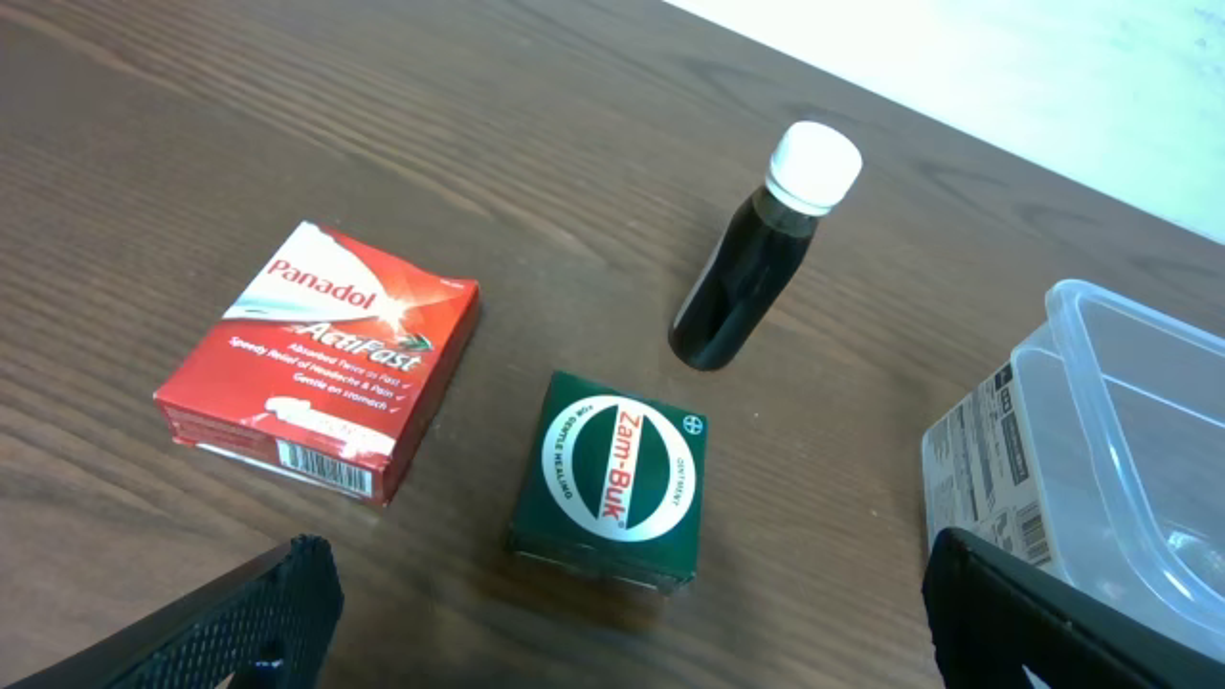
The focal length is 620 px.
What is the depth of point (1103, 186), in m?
0.556
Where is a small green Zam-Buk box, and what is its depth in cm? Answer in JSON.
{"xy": [617, 479], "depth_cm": 21.3}
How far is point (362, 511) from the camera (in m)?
0.207
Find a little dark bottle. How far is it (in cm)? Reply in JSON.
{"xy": [743, 278], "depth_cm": 24.5}
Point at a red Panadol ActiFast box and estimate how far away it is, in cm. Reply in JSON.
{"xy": [322, 355], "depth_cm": 20.4}
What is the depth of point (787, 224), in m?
0.230
